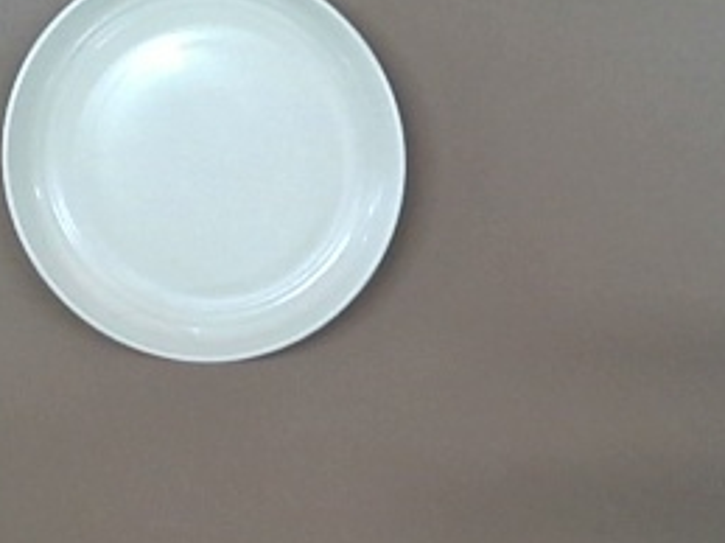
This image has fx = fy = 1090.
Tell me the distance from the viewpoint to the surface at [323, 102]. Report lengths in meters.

Close to 0.548 meters.

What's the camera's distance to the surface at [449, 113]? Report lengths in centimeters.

I'd estimate 56.0 centimeters.

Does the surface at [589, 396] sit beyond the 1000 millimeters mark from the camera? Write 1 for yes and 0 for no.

0

